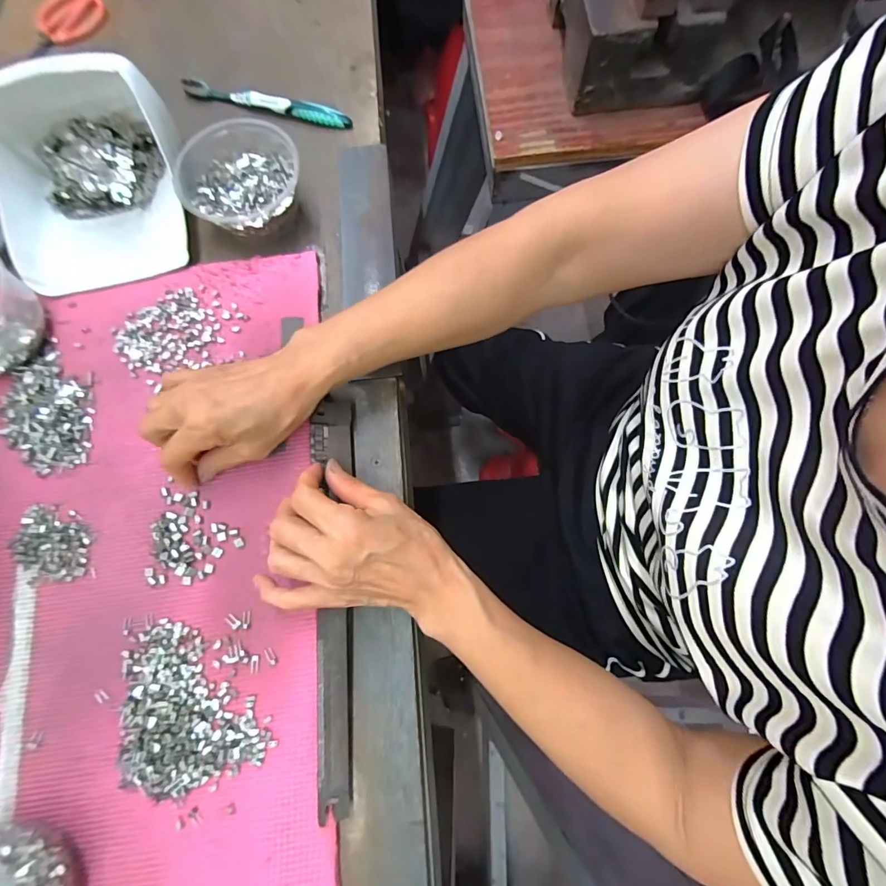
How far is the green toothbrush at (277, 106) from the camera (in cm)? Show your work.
Edge pixels: (180, 84), (353, 122)
Actual size across the line of sight: about 18.2 cm
Size in the image = sqrt((353 - 180)^2 + (122 - 84)^2) = 177 px
Focal length: about 430 px
Distance from the camera = focal length * actual size / size in the image = 430 * 18.2 / 177 = 44.2 cm
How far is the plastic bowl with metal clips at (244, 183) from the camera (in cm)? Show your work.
Edge pixels: (174, 173), (299, 173)
Actual size across the line of sight: about 11.6 cm
Size in the image = 299 - 174 = 125 px
Distance from the camera = focal length * actual size / size in the image = 430 * 11.6 / 125 = 39.9 cm
